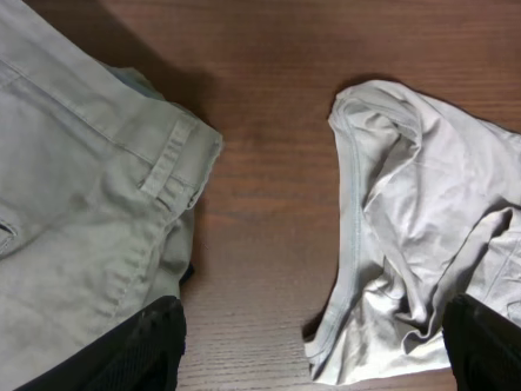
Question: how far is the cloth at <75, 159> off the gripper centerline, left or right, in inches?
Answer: 5.3 left

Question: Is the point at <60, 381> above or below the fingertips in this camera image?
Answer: below

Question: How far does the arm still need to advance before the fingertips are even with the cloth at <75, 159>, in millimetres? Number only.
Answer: 126

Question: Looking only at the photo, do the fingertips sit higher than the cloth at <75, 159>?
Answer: no

